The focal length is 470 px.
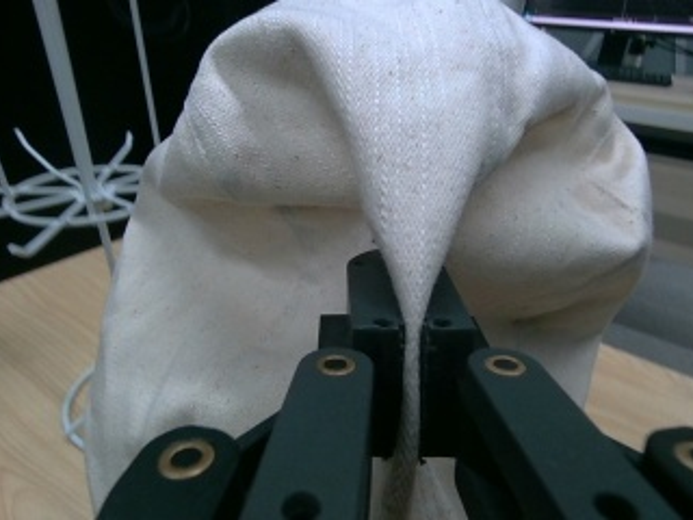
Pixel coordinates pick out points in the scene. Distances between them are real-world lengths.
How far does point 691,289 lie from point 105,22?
6.869ft

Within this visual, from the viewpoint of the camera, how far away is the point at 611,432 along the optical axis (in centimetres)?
41.2

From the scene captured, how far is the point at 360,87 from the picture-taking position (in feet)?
0.318

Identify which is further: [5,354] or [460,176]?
[5,354]

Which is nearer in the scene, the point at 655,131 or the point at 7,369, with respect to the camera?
the point at 7,369

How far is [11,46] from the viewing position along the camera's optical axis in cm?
66.7

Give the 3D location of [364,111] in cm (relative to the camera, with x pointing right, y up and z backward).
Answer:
(0.4, 3.0, -9.6)

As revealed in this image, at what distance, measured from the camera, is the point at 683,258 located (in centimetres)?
128.1

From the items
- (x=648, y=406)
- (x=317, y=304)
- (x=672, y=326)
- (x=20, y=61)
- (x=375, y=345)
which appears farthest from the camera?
(x=672, y=326)

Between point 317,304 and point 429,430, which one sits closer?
point 429,430

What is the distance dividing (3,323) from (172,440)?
571 mm

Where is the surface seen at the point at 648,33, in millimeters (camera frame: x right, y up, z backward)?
(890, 667, -1370)

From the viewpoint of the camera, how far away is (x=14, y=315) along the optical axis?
0.524 metres

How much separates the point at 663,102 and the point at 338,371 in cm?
137.6

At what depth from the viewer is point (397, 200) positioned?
93mm

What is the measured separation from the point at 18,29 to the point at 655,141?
1330 mm

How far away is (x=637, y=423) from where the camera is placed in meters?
0.423

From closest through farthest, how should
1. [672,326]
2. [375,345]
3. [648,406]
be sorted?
[375,345], [648,406], [672,326]

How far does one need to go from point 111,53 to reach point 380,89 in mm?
811

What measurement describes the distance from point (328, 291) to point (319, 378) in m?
0.071

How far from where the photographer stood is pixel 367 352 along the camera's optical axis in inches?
3.27

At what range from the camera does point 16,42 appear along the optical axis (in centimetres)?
66.8

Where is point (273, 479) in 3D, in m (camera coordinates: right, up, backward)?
(-0.008, -0.024, -0.051)
